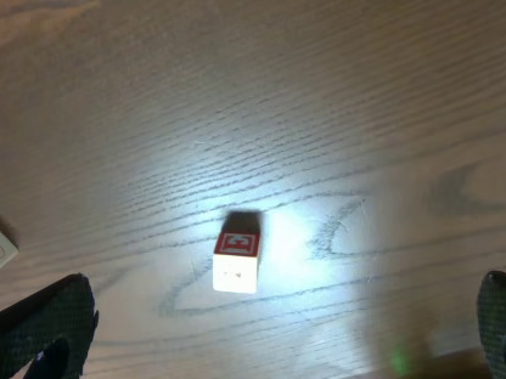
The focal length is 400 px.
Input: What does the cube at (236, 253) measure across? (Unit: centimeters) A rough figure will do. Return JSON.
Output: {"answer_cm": 3}
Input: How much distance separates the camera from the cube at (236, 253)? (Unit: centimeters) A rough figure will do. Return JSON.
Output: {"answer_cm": 27}
